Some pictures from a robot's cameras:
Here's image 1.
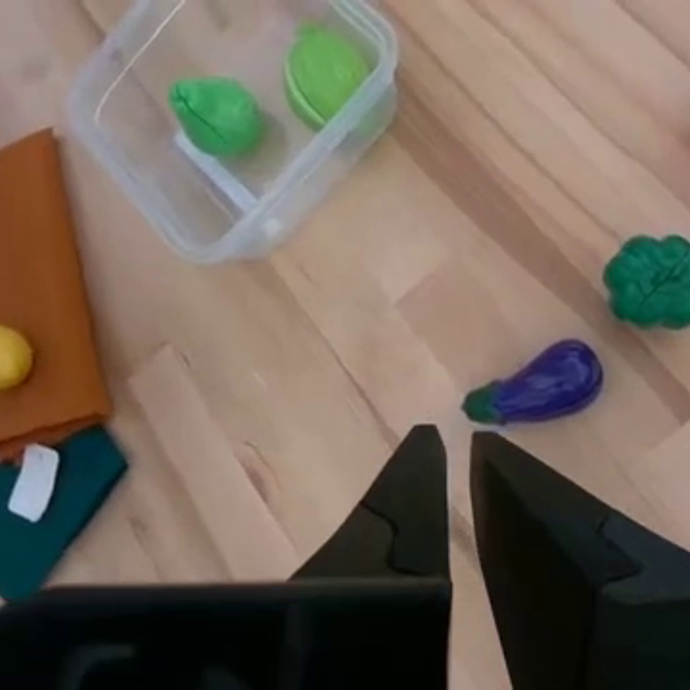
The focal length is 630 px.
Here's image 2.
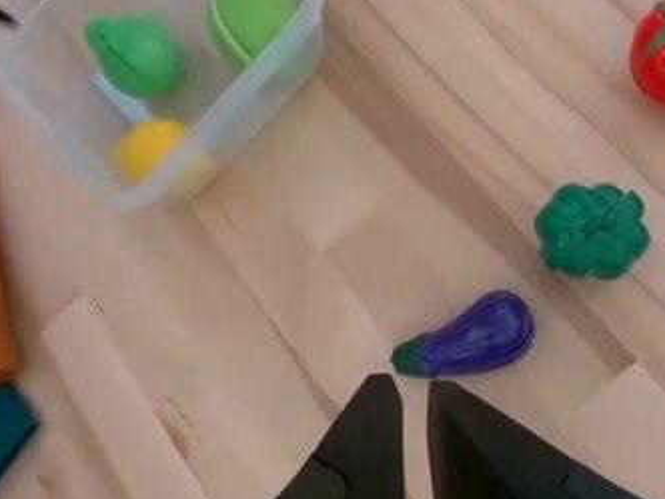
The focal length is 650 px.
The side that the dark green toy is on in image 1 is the right.
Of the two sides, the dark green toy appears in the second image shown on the right.
